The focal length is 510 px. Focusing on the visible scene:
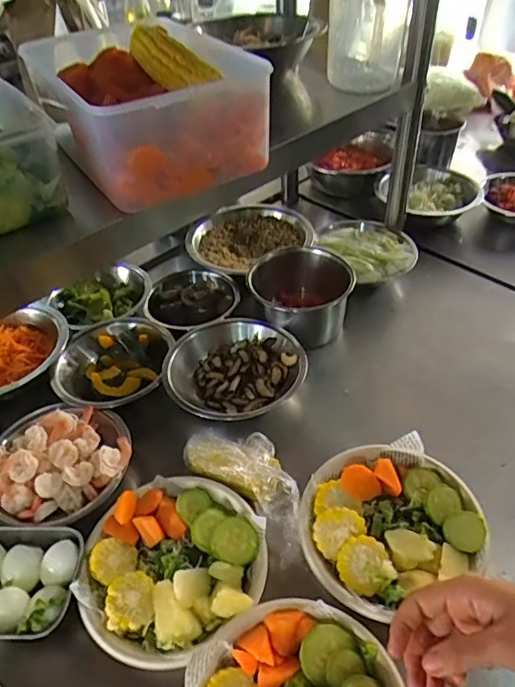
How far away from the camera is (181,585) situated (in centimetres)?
48.1

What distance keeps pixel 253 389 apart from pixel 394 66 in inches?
18.79

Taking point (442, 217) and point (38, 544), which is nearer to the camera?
point (38, 544)

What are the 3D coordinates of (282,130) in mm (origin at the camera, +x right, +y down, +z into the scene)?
(40, -345, 833)

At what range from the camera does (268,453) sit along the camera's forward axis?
577mm

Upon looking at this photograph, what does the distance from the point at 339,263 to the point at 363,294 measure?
0.192 ft

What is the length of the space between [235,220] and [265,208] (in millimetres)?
59

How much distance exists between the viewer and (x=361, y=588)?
48.3 centimetres

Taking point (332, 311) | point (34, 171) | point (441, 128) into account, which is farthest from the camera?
point (441, 128)

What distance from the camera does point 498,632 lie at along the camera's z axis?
1.084ft

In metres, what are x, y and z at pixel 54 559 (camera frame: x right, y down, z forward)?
(-0.206, 0.219, 0.523)

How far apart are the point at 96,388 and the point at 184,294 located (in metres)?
0.197

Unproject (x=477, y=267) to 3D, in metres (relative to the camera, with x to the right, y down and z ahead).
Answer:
(0.380, -0.130, 0.888)

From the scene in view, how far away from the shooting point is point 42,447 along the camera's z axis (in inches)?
23.46

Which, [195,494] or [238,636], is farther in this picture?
[195,494]

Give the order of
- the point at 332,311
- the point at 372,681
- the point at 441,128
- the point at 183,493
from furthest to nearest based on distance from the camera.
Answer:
the point at 441,128
the point at 332,311
the point at 183,493
the point at 372,681

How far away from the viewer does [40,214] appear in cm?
49.2

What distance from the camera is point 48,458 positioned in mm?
590

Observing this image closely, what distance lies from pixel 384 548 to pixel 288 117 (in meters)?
0.636

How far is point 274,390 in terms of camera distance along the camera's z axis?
68.4 centimetres

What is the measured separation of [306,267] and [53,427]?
1.374ft

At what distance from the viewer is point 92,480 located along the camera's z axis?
59.8cm

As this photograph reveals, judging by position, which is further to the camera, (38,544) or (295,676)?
(38,544)
